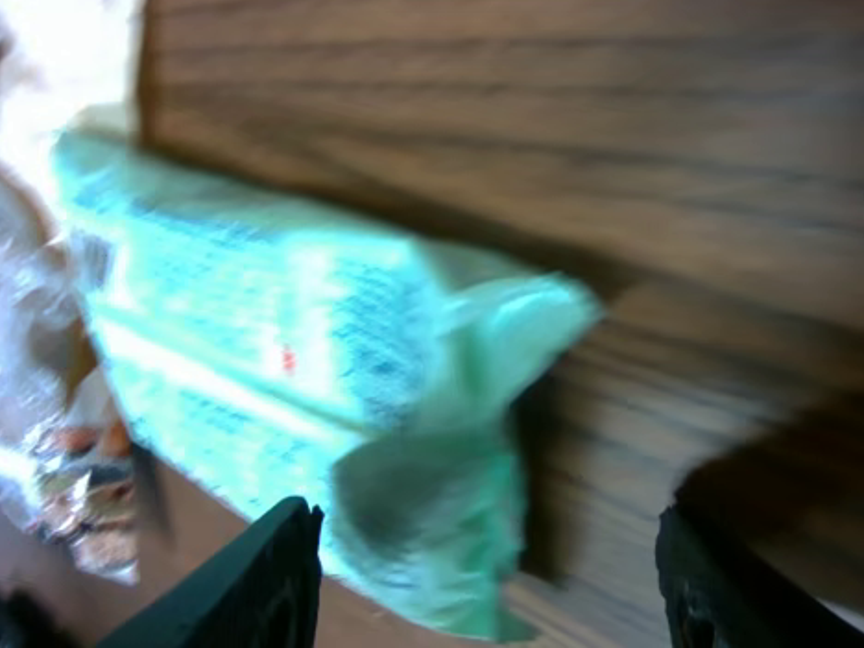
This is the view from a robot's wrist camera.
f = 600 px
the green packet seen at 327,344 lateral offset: 3.0 cm to the left
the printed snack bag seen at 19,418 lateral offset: 14.5 cm to the left
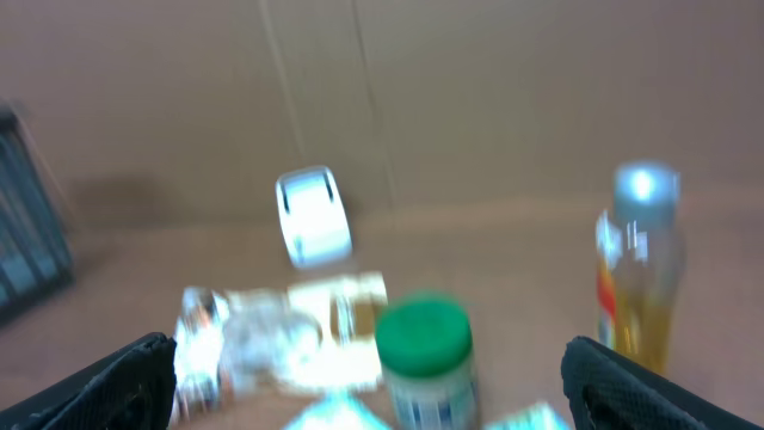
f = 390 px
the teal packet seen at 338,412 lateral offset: 2.9 cm to the left
